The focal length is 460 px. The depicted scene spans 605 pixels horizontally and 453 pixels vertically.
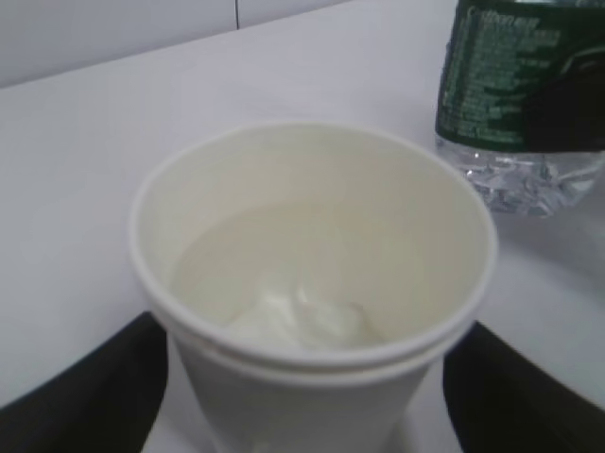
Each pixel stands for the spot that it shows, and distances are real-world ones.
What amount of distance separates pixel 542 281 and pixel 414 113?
5.66 inches

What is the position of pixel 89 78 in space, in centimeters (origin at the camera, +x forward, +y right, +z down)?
(31.9, -14.5, -9.0)

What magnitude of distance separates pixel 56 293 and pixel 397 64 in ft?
0.95

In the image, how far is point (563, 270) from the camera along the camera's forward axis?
191 mm

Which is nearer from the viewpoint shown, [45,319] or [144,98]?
[45,319]

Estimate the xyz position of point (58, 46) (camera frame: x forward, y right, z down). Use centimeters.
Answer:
(35.1, -18.3, -12.3)

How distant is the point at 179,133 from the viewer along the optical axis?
0.26 m

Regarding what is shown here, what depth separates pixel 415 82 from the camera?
0.33 metres

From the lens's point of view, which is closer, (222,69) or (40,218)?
(40,218)

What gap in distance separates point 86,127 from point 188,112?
5.8 cm

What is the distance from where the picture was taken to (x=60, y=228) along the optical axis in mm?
196

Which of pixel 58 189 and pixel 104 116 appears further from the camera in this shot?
pixel 104 116

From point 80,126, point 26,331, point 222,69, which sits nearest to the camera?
point 26,331

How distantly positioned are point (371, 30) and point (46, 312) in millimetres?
370

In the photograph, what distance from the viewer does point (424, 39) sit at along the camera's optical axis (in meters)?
0.41

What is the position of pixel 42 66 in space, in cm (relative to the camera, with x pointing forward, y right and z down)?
(34.7, -19.2, -10.7)

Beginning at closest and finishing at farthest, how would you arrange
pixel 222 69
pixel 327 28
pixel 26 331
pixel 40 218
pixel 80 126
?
pixel 26 331, pixel 40 218, pixel 80 126, pixel 222 69, pixel 327 28

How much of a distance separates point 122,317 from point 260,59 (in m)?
0.26

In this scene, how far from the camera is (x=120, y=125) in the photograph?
0.27 metres

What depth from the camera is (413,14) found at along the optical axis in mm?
478

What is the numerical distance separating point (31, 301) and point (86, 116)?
0.14 m

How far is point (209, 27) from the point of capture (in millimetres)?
419

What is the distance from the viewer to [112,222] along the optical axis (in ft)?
0.66
